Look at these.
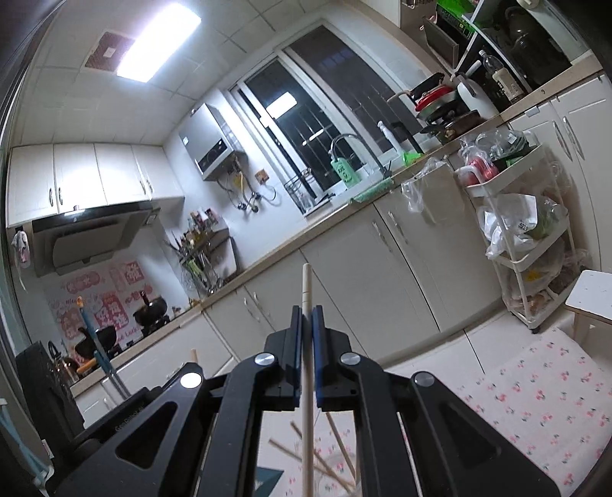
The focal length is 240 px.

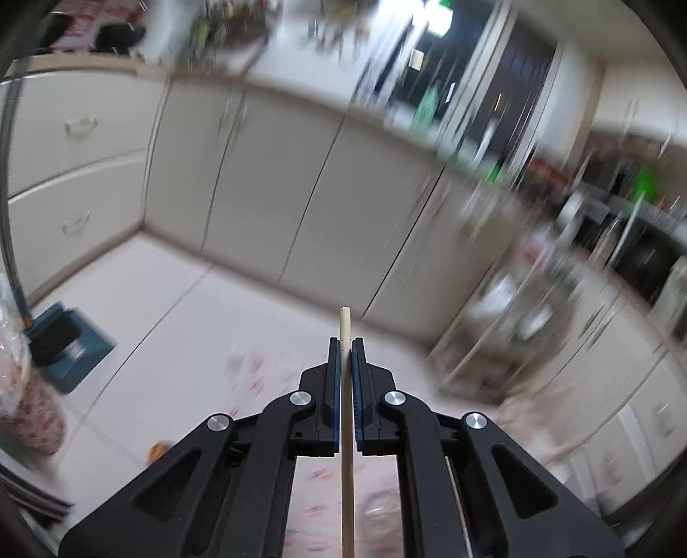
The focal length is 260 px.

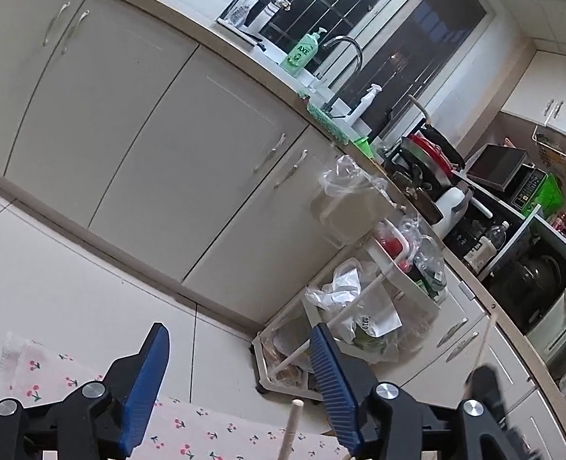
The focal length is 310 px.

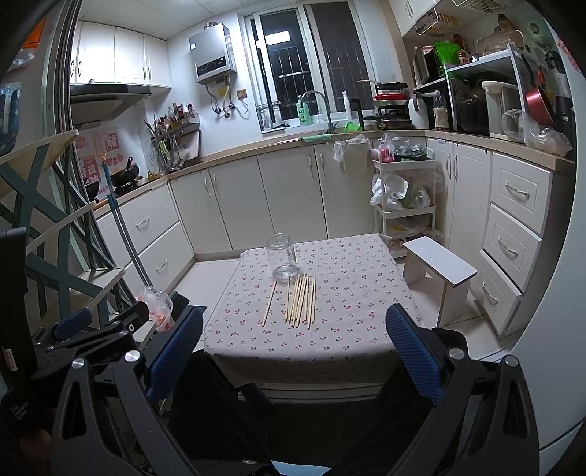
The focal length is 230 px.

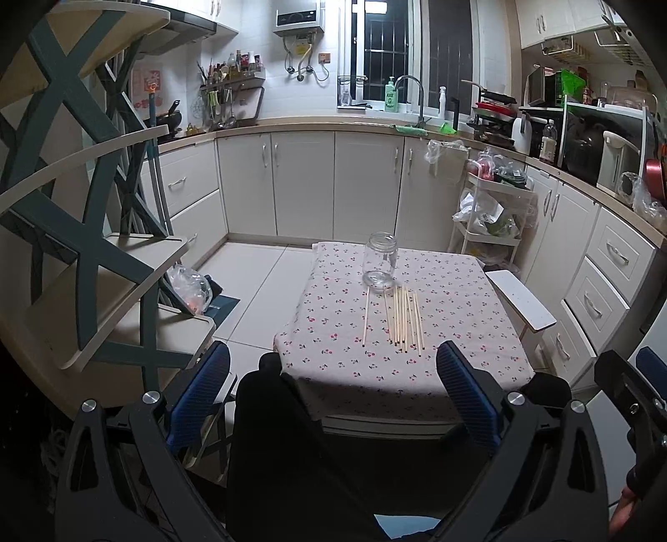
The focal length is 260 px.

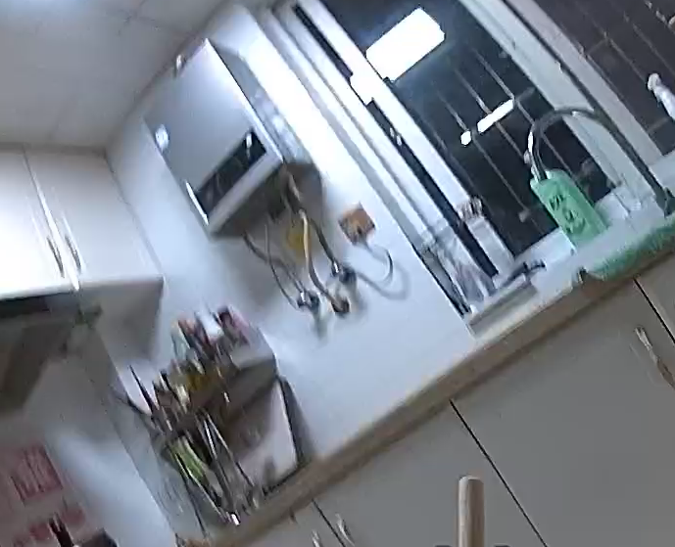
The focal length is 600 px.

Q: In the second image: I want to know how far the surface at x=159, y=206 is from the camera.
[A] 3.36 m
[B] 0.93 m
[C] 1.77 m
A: B
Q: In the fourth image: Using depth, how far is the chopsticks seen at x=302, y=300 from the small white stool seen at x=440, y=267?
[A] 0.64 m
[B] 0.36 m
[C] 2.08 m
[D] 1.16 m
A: A
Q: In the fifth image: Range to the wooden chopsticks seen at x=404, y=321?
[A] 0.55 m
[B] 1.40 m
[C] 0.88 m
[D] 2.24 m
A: A
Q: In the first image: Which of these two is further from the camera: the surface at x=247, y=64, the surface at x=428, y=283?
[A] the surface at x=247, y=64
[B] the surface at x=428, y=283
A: A
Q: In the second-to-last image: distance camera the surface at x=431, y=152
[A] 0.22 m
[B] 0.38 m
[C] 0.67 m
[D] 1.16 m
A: D
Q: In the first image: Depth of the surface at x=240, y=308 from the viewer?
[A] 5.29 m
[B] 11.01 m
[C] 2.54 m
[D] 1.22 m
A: D
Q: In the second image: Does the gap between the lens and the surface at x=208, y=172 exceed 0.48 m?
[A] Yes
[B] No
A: A
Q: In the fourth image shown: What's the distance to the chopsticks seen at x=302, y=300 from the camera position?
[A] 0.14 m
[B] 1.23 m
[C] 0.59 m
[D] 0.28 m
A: C
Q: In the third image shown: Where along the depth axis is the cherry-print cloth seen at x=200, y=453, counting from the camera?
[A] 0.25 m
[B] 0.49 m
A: A
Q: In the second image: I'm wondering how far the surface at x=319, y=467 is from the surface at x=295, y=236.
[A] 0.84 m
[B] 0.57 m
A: A
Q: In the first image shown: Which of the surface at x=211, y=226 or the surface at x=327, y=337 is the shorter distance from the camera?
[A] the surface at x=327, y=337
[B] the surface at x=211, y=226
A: A
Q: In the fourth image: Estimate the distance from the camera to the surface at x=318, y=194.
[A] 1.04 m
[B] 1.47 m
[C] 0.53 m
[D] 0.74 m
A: B
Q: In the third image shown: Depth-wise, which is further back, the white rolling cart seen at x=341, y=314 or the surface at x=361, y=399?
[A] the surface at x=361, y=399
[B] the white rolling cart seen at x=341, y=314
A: B
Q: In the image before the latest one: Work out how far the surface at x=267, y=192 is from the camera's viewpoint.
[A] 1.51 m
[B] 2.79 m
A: A
